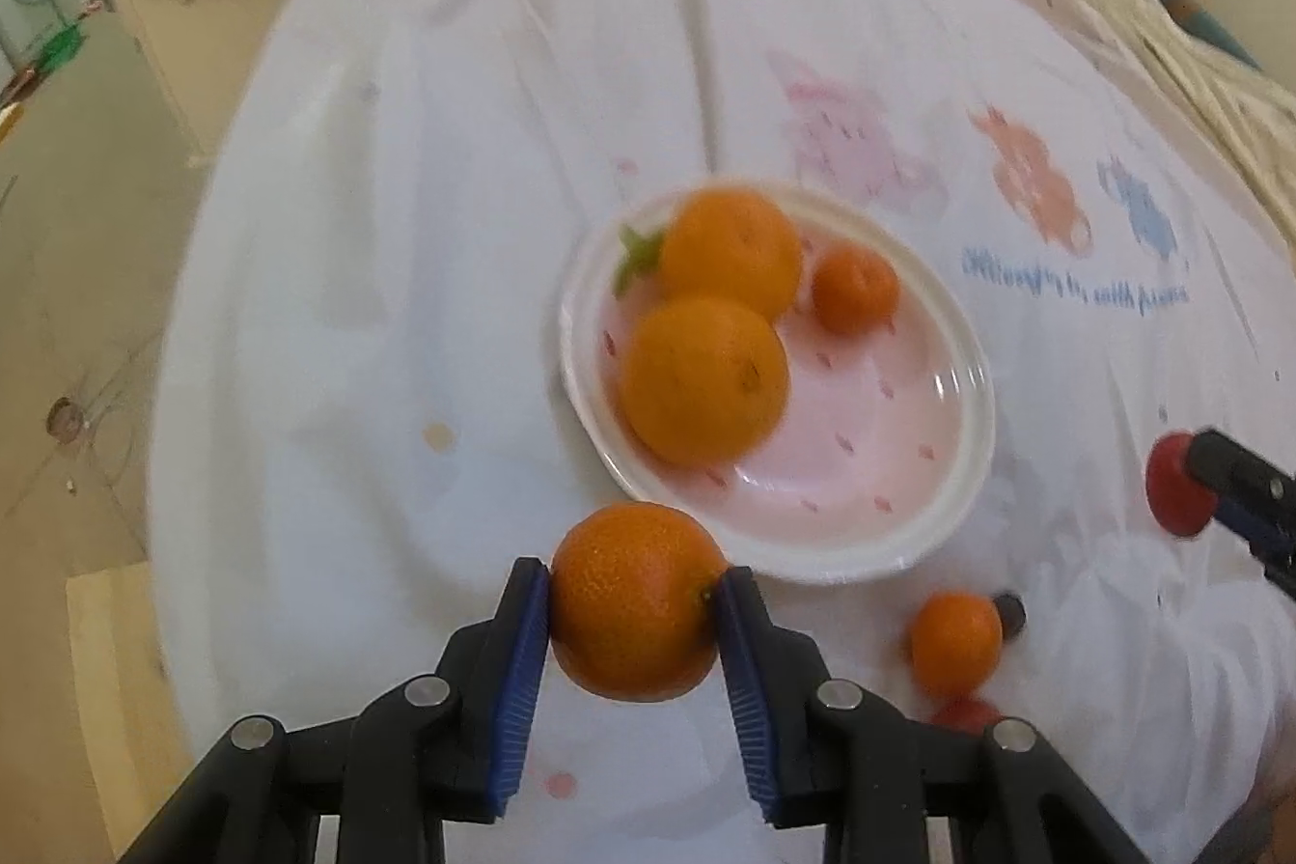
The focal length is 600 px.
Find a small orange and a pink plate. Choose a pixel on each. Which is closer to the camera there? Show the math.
Small orange: at (635, 571), depth: about 11.4 cm
Pink plate: at (876, 459), depth: about 24.7 cm
Comparison: 11.4 < 24.7
Answer: small orange
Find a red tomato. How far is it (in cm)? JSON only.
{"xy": [967, 715], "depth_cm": 18.4}
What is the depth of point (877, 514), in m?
0.23
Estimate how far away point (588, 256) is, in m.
0.24
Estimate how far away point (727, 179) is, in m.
0.27
